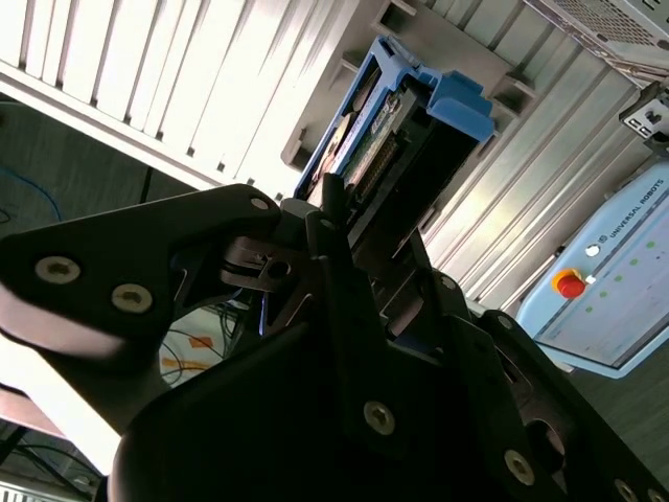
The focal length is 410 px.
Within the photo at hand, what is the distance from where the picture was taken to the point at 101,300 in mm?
68

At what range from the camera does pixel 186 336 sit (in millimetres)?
1568

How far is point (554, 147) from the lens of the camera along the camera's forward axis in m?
0.48

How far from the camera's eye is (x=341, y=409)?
0.07 m

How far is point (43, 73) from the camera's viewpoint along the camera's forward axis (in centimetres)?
46.0

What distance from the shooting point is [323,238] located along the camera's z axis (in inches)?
4.31

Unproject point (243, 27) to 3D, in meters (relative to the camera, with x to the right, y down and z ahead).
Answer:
(-0.095, -0.231, 0.429)

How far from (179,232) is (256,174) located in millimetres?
436

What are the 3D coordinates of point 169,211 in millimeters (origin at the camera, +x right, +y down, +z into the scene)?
(-37, -8, 93)

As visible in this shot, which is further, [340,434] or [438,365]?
[438,365]

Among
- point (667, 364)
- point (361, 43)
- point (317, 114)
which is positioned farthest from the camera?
point (667, 364)

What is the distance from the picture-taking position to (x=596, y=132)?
466 millimetres

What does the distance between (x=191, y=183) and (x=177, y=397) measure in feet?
1.61

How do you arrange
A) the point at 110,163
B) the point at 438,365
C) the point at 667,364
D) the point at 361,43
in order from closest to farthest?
1. the point at 438,365
2. the point at 361,43
3. the point at 110,163
4. the point at 667,364

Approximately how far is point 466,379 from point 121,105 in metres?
0.51

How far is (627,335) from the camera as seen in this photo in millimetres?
591

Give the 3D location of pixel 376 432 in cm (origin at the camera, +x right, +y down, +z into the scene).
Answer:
(0.7, 2.9, 6.6)

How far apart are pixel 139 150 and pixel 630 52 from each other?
1.684 feet

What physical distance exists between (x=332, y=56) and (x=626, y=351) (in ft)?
1.95

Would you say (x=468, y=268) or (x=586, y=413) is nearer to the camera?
(x=586, y=413)

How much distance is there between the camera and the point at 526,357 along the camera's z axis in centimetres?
11.1

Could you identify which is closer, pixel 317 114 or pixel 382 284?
pixel 382 284

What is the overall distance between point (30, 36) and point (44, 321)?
52.7cm
